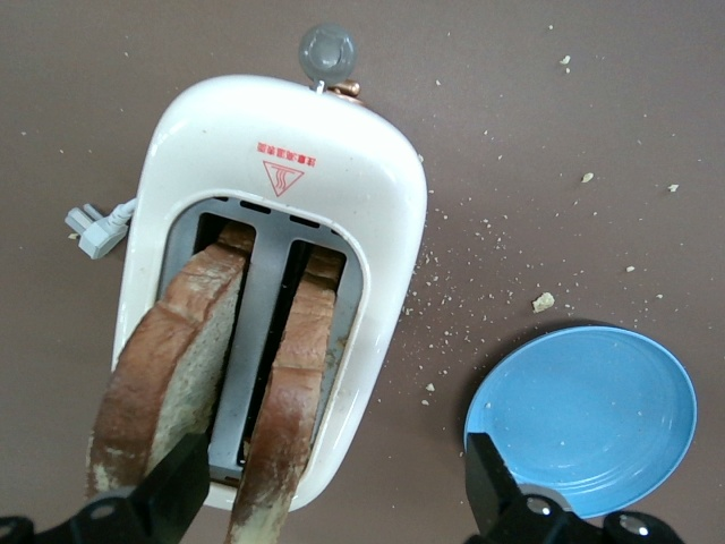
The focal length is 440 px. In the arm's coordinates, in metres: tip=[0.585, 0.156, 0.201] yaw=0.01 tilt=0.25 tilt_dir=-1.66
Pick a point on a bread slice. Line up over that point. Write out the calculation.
Bread slice: pixel (280, 448)
Going straight down, the gripper lands at: (346, 374)
Offset right in the picture ≈ -0.016 m
Offset up in the picture ≈ 0.017 m (measured in the arm's xy plane; from this camera angle, the point appears below the landing spot)
Picture right, in the arm's axes = (cos(yaw), sin(yaw)) = (cos(0.01), sin(0.01)) = (1.000, 0.010)
Picture up, in the arm's axes = (-sin(yaw), cos(yaw)) = (-0.010, 1.000)
Move = offset right × picture right + offset up × picture up = -0.016 × (1.000, 0.010) + 0.017 × (-0.010, 1.000) = (-0.016, 0.017) m
Goal = tip + move = (0.585, 0.156) + (-0.016, 0.017) = (0.569, 0.173) m
Distance to move = √((-0.016)² + 0.017²) = 0.023 m
Lined up already (within 0.02 m)? 0.023 ≥ 0.02, so no
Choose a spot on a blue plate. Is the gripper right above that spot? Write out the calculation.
Blue plate: pixel (587, 410)
Going straight down, the gripper lands at: (346, 374)
Offset right in the picture ≈ 0.204 m
Offset up in the picture ≈ -0.135 m
Picture right, in the arm's axes = (cos(yaw), sin(yaw)) = (cos(0.01), sin(0.01)) = (1.000, 0.010)
Picture up, in the arm's axes = (-sin(yaw), cos(yaw)) = (-0.010, 1.000)
Move = offset right × picture right + offset up × picture up = 0.204 × (1.000, 0.010) + (-0.135) × (-0.010, 1.000) = (0.205, -0.133) m
Goal = tip + move = (0.585, 0.156) + (0.205, -0.133) = (0.790, 0.023) m
Distance to move = √(0.205² + (-0.133)²) = 0.244 m
Lined up (within 0.02 m)? 0.244 ≥ 0.02, so no
